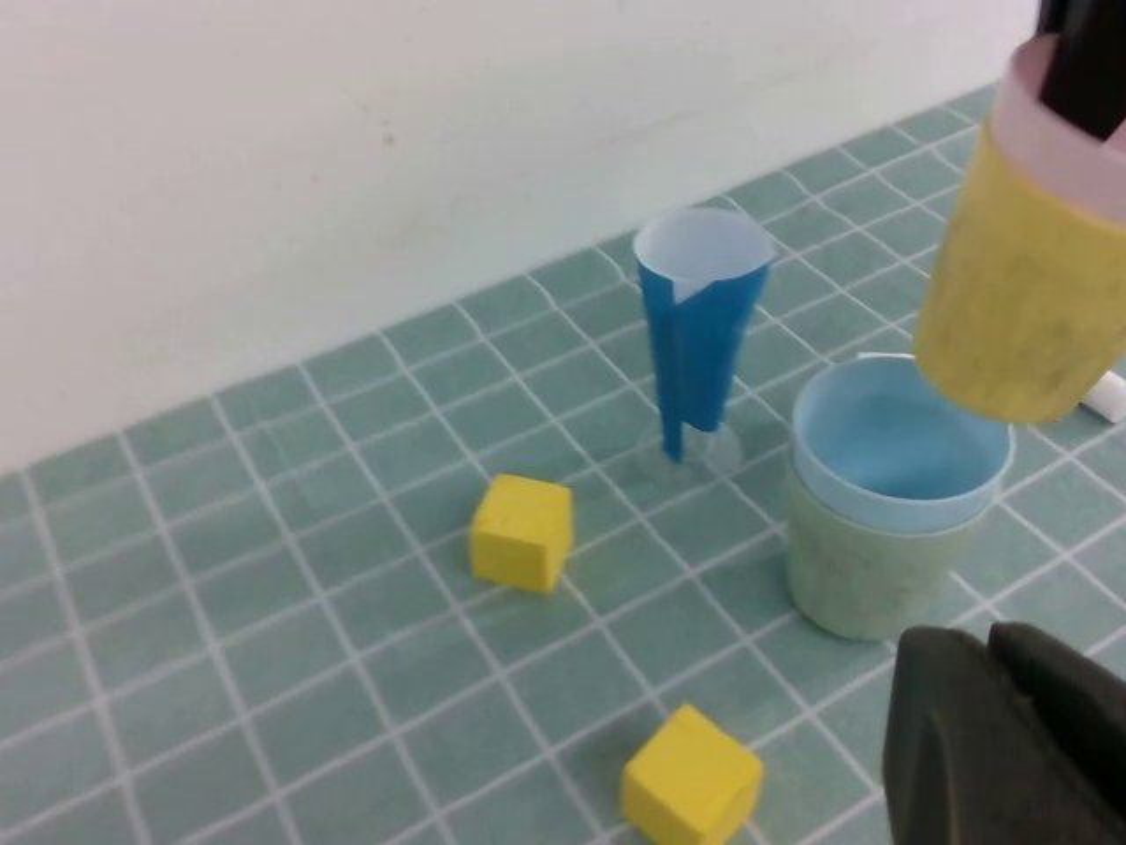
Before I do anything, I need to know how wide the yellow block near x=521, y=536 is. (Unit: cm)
4.6cm.
